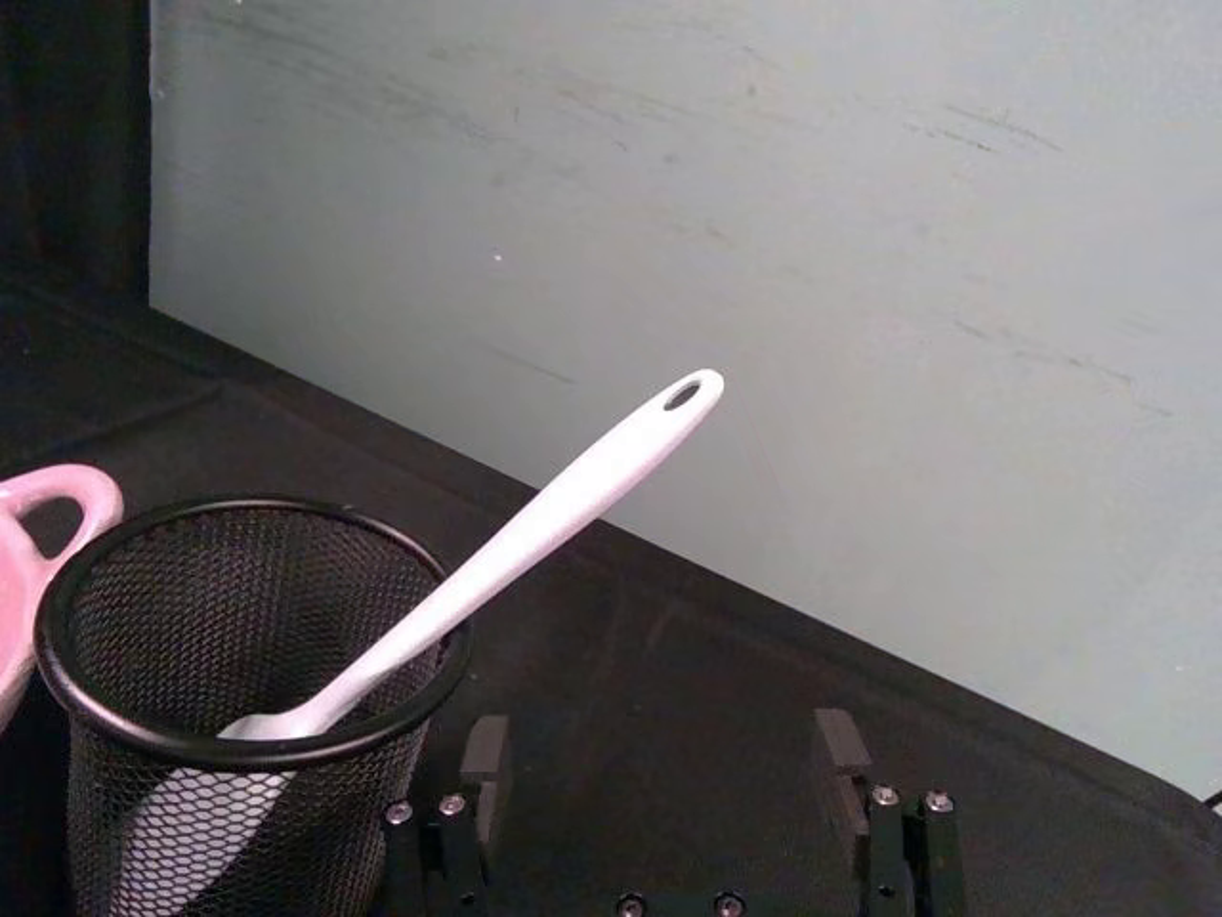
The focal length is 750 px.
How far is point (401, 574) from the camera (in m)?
0.21
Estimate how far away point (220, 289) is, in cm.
85.2
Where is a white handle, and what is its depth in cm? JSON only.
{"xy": [621, 459], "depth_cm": 18.4}
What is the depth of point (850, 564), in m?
0.75
